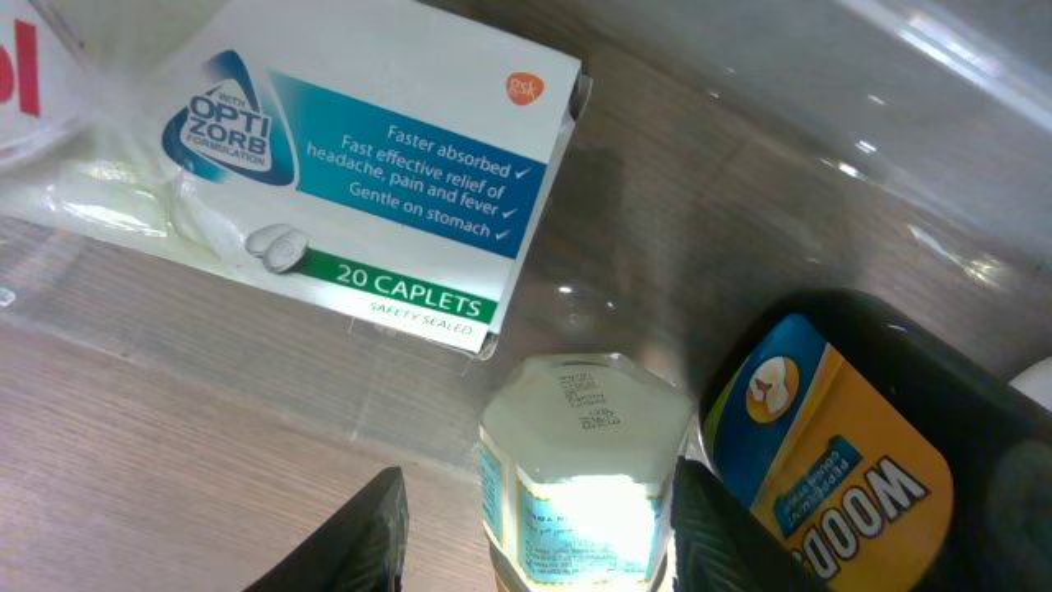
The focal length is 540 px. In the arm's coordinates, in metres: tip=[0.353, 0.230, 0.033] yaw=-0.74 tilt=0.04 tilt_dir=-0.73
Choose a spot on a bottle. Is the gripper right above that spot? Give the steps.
Bottle: at (878, 451)
Spot straight below the gripper: (515, 362)
Error right in the image ≈ 0.053 m
Error up in the image ≈ 0.017 m (measured parallel to the ground, though from here the point appears below the landing spot)
Image right, in the arm's axes = (cos(yaw), sin(yaw)) = (cos(-0.74), sin(-0.74)) = (0.738, -0.674)
Image up, in the arm's axes = (-sin(yaw), cos(yaw)) = (0.674, 0.738)
Move = error right × image right + error up × image up = 0.053 × (0.738, -0.674) + 0.017 × (0.674, 0.738) = (0.051, -0.023) m
Goal = tip + move = (0.353, 0.230) + (0.051, -0.023) = (0.404, 0.207) m
Distance to move = √(0.051² + (-0.023)²) = 0.056 m
Lined up (within 0.02 m)? 0.056 ≥ 0.02, so no
